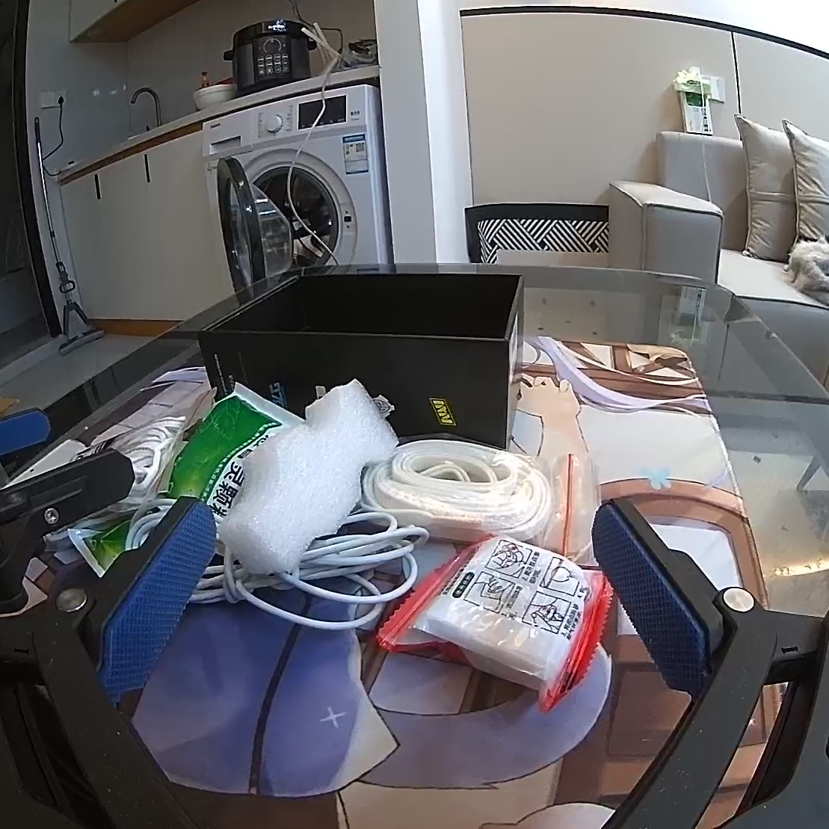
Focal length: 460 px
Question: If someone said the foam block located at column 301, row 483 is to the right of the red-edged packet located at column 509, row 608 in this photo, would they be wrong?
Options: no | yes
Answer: yes

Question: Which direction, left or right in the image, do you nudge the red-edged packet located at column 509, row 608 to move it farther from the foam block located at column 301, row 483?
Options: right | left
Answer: right

